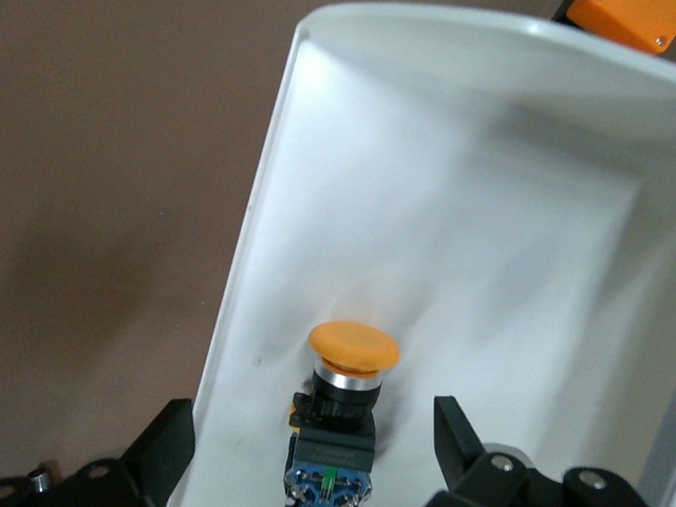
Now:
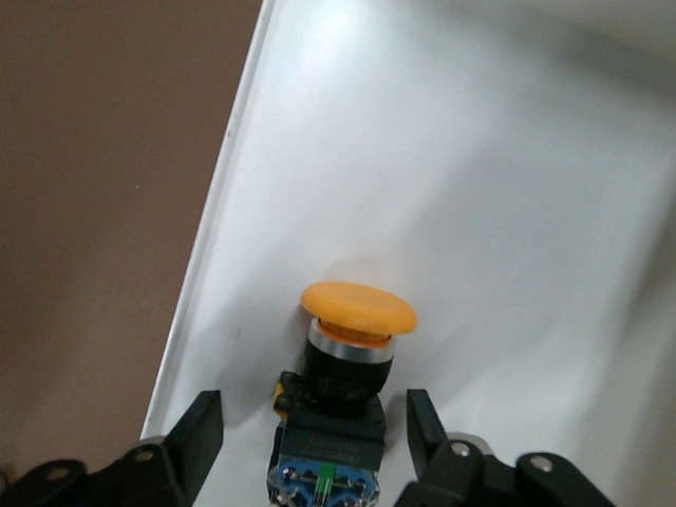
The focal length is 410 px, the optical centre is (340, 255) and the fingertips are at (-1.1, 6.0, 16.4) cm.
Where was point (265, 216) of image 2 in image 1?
[279, 268]
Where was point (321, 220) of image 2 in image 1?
[324, 270]
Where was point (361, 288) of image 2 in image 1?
[357, 327]
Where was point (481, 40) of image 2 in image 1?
[434, 116]
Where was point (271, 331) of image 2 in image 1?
[285, 358]
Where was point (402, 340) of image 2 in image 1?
[392, 366]
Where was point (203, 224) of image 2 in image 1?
[230, 278]
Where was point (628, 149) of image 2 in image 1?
[577, 205]
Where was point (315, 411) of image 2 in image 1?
[320, 427]
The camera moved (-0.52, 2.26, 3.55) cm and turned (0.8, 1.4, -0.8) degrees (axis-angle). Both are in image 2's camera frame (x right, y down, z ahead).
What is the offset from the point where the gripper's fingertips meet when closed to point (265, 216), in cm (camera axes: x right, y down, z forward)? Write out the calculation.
Match in image 1: (279, 268)
Lens distortion: small
With the camera's turn undone = (279, 268) rotated by (-0.8, -1.4, 0.8) degrees = (268, 273)
Parallax in y = 273 - 216 = 57 px
Pixels from centre = 273 - 255 = 18 px
Depth = (focal length · move down - pixels from centre · move ahead) / parallax = (410 · 2.26 - 18 · 3.55) / 57 = (926.6 - 63.9) / 57 = 862.7 / 57 = 15.1 cm
Right of the camera = (x - centre x) · depth / focal length = (265 - 340) · 15.1 / 410 = -2.8 cm
Down from the camera = (y - centre y) · depth / focal length = (216 - 255) · 15.1 / 410 = -1.4 cm
From the fingertips = (right, down, depth) - fingertips = (-2.8, -1.4, 15.1) - (-1.1, 6.0, 16.4) = (-1.7, -7.4, -1.3) cm
Would the fingertips close on that exact spot? no
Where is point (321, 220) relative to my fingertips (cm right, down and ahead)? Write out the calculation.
Match in image 1: (324, 270)
Lens distortion: small
With the camera's turn undone = (324, 270) rotated by (-0.8, -1.4, 0.8) degrees = (314, 275)
Parallax in y = 275 - 220 = 55 px
Pixels from centre = 275 - 255 = 20 px
Depth = (focal length · move down - pixels from centre · move ahead) / parallax = (410 · 2.26 - 20 · 3.55) / 55 = (926.6 - 71) / 55 = 855.6 / 55 = 15.6 cm
Right of the camera = (x - centre x) · depth / focal length = (321 - 340) · 15.6 / 410 = -0.7 cm
Down from the camera = (y - centre y) · depth / focal length = (220 - 255) · 15.6 / 410 = -1.3 cm
From the fingertips = (right, down, depth) - fingertips = (-0.7, -1.3, 15.6) - (-1.1, 6.0, 16.4) = (0.4, -7.3, -0.8) cm
Would the fingertips close on that exact spot? no
